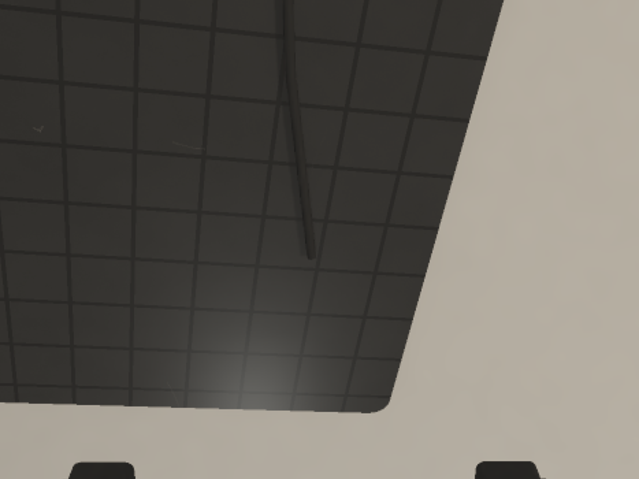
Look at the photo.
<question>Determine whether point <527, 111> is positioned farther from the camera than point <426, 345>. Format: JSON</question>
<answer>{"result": false}</answer>
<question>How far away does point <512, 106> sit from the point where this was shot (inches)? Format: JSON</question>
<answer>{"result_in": 15.1}</answer>
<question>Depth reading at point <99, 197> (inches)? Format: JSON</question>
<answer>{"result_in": 15.4}</answer>
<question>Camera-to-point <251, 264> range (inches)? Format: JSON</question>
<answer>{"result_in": 16.7}</answer>
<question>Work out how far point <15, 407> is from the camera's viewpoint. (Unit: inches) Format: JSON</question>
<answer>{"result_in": 18.7}</answer>
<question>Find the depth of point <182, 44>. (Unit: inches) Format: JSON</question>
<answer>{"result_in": 13.7}</answer>
